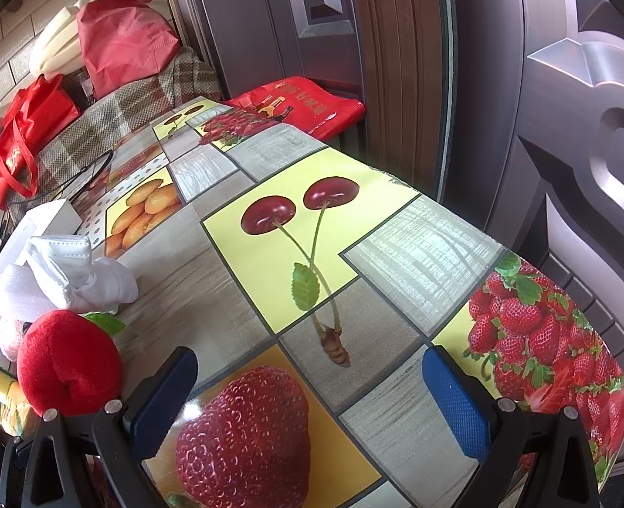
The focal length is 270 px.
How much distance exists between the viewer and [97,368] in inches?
3.68

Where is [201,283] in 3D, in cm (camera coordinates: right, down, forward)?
(-6.9, 1.8, 15.7)

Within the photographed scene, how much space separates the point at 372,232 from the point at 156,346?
0.15 m

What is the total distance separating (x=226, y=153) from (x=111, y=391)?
23.8cm

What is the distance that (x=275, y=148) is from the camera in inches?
9.44

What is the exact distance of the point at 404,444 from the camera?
0.276 feet

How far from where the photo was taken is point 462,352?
10.0 centimetres

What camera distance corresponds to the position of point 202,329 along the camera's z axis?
0.14 m

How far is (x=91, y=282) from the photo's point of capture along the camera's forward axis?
11.0 cm

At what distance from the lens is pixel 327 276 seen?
0.14 metres

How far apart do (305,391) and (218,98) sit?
2.455 feet

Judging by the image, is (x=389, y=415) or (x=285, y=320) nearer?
(x=389, y=415)

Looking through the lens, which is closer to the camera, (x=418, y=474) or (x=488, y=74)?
(x=418, y=474)

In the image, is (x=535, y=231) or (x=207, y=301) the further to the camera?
(x=535, y=231)

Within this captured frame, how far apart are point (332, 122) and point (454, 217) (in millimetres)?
425

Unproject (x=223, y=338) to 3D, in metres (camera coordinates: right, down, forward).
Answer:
(-0.046, 0.044, 0.130)

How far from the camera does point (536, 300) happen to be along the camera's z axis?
0.333ft

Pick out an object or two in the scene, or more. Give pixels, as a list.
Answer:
- white face mask (73, 272)
- white box (51, 215)
- red plush fruit (69, 363)
